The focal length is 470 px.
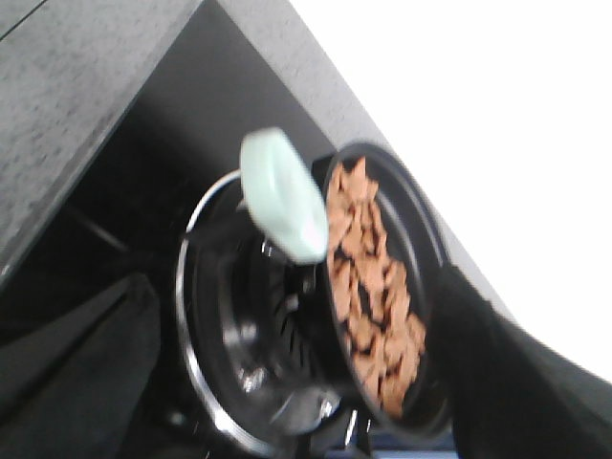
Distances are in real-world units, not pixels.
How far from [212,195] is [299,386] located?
12.5 centimetres

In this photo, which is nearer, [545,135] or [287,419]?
[287,419]

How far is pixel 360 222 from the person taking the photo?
289 millimetres

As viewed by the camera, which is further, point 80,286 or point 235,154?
point 235,154

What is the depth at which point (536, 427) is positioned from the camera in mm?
74

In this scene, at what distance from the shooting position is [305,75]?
1.437 feet

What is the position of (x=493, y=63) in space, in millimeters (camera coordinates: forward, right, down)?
(459, 182, -141)

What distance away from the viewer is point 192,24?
0.33 metres

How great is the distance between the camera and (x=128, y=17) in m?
0.29

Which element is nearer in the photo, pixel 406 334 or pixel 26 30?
pixel 26 30

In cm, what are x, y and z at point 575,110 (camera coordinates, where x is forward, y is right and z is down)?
(47.7, 27.1, -9.9)

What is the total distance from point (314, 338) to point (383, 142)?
1.187ft

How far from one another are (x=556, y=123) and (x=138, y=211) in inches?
17.15

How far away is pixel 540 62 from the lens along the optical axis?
1.469 ft

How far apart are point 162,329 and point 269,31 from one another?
27.9 centimetres

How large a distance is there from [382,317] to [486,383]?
0.626 ft

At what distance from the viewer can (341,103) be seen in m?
0.48

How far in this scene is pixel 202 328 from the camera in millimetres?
242

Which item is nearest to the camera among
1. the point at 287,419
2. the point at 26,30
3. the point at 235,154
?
the point at 26,30

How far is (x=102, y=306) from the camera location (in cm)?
8.9

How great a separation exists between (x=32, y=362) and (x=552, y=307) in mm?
805

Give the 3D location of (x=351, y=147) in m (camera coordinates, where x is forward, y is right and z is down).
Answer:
(0.271, 0.026, -0.035)

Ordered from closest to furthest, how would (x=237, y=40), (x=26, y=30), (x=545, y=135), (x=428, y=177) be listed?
(x=26, y=30) → (x=237, y=40) → (x=545, y=135) → (x=428, y=177)
